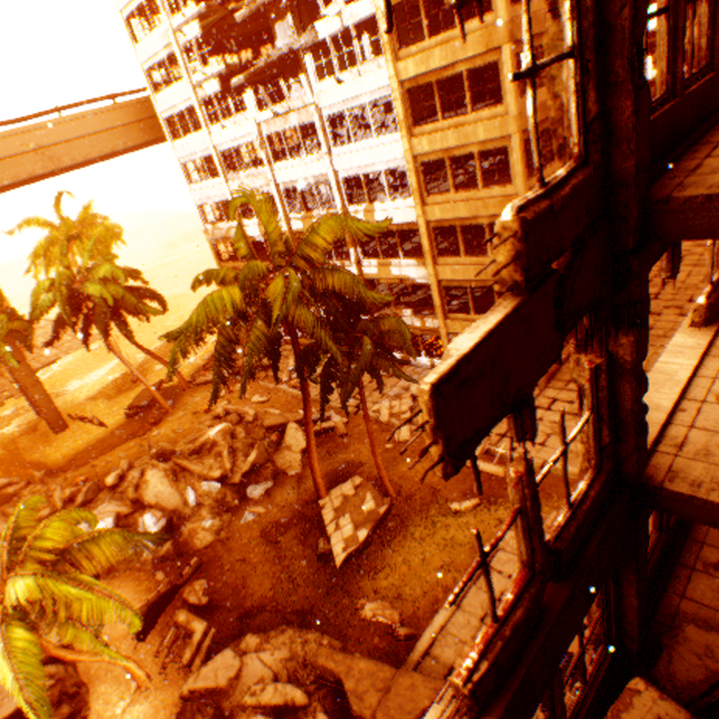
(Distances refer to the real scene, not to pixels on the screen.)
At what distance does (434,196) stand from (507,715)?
73.2ft

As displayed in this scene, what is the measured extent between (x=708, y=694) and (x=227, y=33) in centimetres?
4026

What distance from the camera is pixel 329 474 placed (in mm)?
22685

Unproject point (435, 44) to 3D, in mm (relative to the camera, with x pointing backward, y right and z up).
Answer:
(-20175, 2851, 12302)

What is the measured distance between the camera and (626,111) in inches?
152

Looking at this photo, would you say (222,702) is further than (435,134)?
No

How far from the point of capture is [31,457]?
34898 millimetres

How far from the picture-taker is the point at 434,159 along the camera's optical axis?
22.7 metres

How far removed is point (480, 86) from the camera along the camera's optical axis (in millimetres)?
34664

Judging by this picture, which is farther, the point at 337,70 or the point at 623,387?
the point at 337,70

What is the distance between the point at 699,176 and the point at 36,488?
29451 millimetres

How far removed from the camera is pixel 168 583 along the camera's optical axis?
17590 mm

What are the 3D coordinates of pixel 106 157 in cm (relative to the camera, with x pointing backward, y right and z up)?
(-3758, -1992, 1575)

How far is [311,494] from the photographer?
21.9 m

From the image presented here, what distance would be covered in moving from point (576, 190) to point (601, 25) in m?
1.11

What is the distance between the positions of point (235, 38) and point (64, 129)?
14.0m

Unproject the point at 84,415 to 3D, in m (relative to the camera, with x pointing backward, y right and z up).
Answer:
(-39.10, -22.91, -4.67)

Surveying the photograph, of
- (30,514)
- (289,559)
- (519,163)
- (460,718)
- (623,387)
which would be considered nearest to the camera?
(460,718)

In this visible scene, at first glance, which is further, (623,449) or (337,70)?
(337,70)

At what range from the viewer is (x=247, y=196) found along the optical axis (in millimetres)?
15275

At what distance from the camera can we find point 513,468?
13.0 ft

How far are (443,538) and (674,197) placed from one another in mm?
15319

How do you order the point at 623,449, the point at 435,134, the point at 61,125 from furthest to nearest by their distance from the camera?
the point at 61,125
the point at 435,134
the point at 623,449
